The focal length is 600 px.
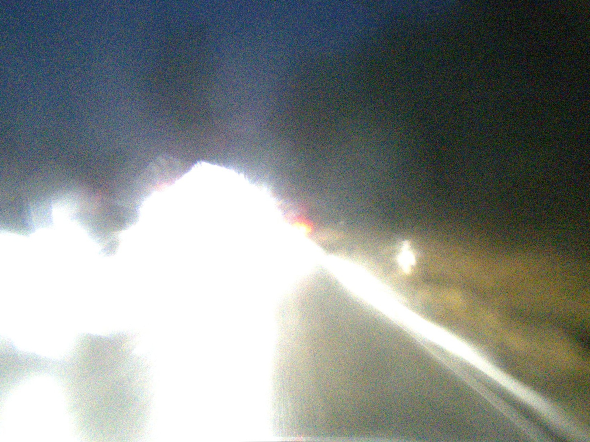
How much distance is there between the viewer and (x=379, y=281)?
13121 mm

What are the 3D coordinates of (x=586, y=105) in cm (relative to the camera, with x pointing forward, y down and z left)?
(1319, -244, -643)

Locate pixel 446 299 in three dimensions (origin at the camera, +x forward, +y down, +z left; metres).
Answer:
(9.29, 1.16, -2.35)

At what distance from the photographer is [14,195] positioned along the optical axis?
773cm

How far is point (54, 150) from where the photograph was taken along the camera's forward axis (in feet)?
124

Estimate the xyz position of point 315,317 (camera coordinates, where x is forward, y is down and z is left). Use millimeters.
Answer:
(9344, 1440, -317)

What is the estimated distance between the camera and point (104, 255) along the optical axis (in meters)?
8.48

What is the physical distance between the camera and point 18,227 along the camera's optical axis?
7743mm

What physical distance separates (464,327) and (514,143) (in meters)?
18.0

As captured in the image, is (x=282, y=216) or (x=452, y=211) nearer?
(x=452, y=211)

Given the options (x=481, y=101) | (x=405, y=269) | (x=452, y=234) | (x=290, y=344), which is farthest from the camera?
(x=481, y=101)

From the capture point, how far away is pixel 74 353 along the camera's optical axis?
6799 millimetres

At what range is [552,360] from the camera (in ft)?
17.9

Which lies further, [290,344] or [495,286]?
[495,286]

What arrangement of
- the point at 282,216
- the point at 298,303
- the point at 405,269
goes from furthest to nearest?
the point at 282,216 → the point at 405,269 → the point at 298,303

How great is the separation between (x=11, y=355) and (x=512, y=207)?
12481 mm

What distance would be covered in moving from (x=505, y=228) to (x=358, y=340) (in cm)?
737

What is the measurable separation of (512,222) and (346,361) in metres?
9.20

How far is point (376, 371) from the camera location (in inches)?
240

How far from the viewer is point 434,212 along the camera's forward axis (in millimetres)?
22697

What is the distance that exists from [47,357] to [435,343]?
181 inches

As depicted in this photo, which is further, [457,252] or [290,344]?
[457,252]

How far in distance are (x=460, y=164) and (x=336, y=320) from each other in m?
18.4
